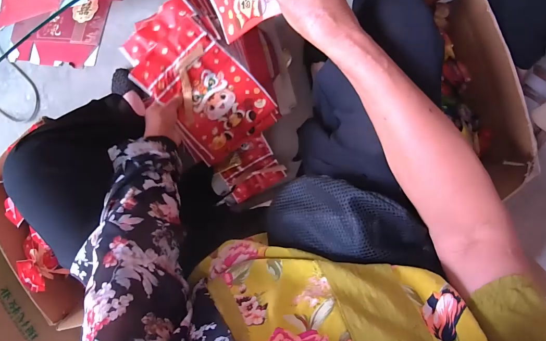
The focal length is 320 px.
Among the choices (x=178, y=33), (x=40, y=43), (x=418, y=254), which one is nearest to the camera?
(x=418, y=254)

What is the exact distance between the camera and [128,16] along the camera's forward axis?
727mm

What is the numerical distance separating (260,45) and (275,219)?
1.229ft

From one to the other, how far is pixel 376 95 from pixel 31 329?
2.748 feet

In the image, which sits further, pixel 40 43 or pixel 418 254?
pixel 40 43

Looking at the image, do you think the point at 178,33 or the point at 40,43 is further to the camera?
the point at 40,43

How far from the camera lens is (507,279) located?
20.1cm

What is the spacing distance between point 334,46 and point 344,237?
0.613ft

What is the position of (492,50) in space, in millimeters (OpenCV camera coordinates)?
(460, -245, 516)

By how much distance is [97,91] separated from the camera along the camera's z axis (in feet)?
2.489

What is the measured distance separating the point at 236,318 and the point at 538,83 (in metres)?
1.067

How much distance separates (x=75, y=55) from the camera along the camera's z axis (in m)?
0.738

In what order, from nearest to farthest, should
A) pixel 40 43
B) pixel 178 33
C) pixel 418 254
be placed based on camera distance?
pixel 418 254 → pixel 178 33 → pixel 40 43

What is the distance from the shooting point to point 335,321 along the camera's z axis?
23.8 cm

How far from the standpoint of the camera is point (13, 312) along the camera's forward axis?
506 millimetres

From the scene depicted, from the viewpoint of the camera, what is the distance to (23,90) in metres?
0.747

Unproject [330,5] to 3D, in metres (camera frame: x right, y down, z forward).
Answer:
(0.050, -0.136, 0.238)

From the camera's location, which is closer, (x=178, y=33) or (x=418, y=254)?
(x=418, y=254)

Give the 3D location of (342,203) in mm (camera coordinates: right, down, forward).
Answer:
(70, 34, 319)

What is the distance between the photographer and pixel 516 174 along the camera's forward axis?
0.625 metres

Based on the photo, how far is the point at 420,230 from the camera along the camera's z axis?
0.996 ft

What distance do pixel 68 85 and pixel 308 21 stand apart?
2.617 feet

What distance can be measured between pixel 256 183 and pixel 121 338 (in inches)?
23.36
